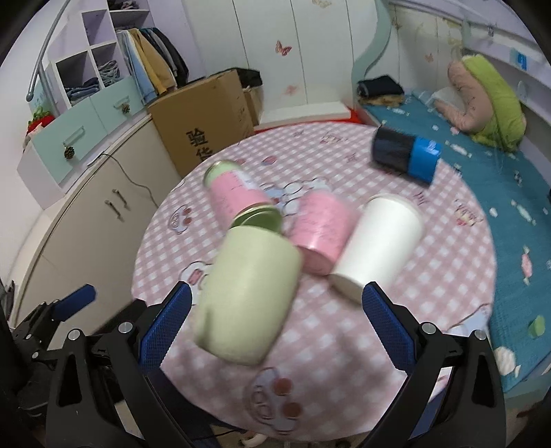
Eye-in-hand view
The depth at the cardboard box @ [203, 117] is 92cm.
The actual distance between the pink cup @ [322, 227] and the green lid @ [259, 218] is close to 7cm.
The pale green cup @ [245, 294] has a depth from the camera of 15cm.
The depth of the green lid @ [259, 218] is 23cm.
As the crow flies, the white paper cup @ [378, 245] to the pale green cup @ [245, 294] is 11cm.
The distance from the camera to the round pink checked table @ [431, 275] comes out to 18cm.
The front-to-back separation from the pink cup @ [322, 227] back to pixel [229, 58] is 102cm.
